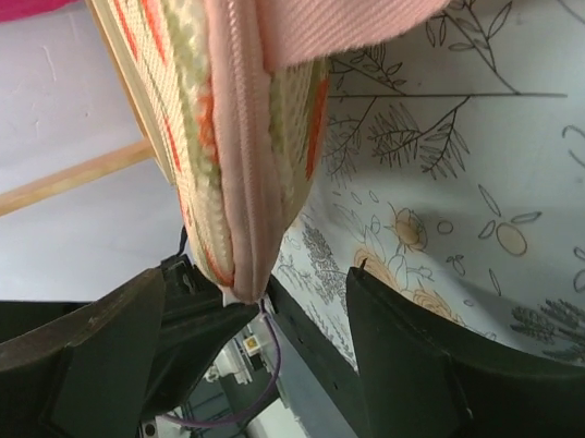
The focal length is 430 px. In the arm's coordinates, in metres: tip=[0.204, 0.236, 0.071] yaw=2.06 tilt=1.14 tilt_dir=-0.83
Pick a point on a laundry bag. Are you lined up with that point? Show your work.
Laundry bag: pixel (228, 38)
Going straight down, the gripper lands at: (395, 215)
Offset right in the picture ≈ -0.011 m
Offset up in the picture ≈ 0.091 m
Picture right, in the arm's axes = (cos(yaw), sin(yaw)) = (cos(2.06), sin(2.06)) = (-0.470, 0.883)
Picture up, in the arm's axes = (-sin(yaw), cos(yaw)) = (-0.883, -0.470)
Move = offset right × picture right + offset up × picture up = -0.011 × (-0.470, 0.883) + 0.091 × (-0.883, -0.470) = (-0.075, -0.052) m
Target = tip + move = (0.204, 0.236) + (-0.075, -0.052) = (0.129, 0.184) m
Distance to move = √((-0.075)² + (-0.052)²) = 0.091 m
Lined up (within 0.02 m)? 0.091 ≥ 0.02, so no
